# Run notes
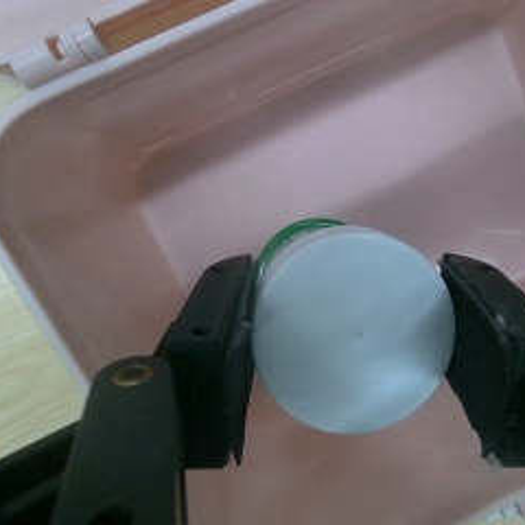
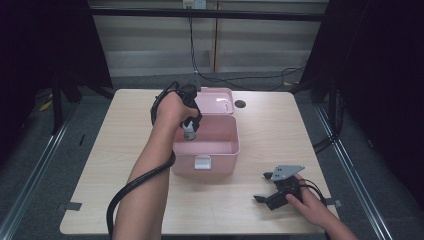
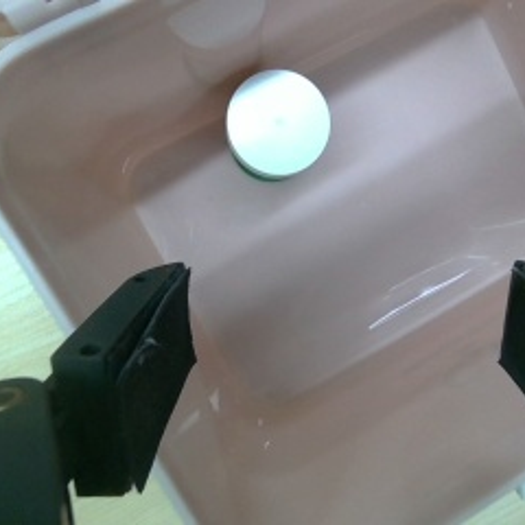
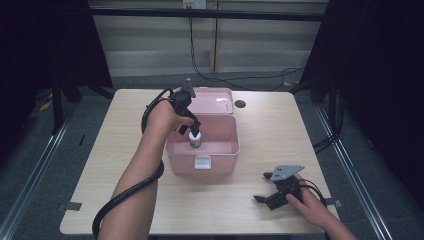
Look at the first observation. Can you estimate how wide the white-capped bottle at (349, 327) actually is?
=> It measures about 1.5 in.
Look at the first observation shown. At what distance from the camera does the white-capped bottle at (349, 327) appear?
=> 3.6 in from the camera.
